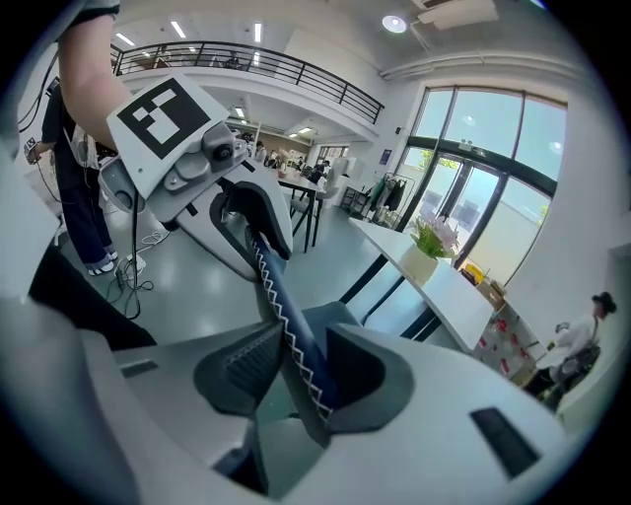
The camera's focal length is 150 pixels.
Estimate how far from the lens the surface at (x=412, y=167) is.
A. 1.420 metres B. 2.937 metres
B

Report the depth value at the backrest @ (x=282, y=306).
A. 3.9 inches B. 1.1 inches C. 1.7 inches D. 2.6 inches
A

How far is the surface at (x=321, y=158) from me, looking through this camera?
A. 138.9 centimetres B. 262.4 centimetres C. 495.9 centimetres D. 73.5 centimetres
C

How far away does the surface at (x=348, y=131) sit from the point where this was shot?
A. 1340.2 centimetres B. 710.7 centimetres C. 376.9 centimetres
C

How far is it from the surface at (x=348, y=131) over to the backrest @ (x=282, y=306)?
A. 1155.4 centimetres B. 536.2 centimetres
B

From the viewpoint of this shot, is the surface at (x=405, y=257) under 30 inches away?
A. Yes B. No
A

